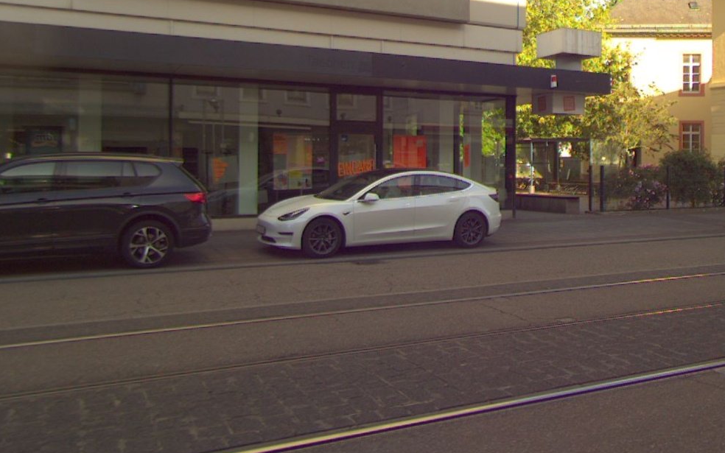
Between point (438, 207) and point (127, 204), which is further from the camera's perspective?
point (438, 207)

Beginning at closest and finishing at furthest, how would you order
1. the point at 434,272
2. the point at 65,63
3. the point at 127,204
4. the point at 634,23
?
the point at 434,272 → the point at 127,204 → the point at 65,63 → the point at 634,23

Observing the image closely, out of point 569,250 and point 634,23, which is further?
point 634,23

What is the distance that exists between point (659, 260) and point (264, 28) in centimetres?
1025

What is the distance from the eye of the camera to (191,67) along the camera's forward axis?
15.5 meters

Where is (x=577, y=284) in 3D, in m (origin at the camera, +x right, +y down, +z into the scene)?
(2.35, 0.63, 7.80)

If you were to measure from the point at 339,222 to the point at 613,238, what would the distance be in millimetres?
5434

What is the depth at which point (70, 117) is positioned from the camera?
15.3 metres

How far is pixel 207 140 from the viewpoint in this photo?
762 inches

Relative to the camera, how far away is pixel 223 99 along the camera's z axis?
1934 cm

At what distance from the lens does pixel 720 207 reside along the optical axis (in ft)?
65.1

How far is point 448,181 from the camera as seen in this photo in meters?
13.6

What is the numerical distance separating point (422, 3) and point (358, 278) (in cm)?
968

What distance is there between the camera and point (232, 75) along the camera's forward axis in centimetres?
1615

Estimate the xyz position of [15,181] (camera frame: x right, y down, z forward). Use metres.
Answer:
(-5.35, -0.72, 12.48)

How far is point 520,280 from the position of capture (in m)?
8.23

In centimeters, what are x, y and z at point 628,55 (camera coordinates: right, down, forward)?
(1409, -869, 3637)

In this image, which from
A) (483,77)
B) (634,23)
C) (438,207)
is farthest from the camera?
(634,23)

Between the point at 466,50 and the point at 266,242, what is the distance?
778 cm

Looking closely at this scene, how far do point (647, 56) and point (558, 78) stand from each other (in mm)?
27123

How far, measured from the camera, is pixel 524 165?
4062 centimetres

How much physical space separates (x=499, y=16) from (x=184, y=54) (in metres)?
8.31

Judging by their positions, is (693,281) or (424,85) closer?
(693,281)
